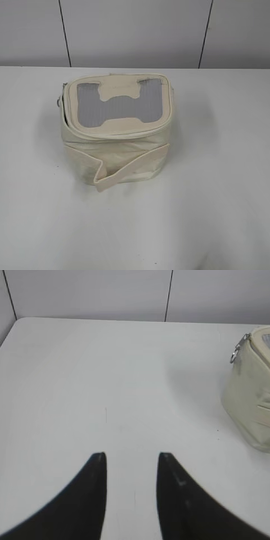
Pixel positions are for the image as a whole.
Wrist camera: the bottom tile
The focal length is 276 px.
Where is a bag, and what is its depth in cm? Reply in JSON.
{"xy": [265, 394], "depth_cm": 38.1}
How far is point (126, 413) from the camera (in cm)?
48.5
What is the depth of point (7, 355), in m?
0.603
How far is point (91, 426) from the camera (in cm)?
46.4
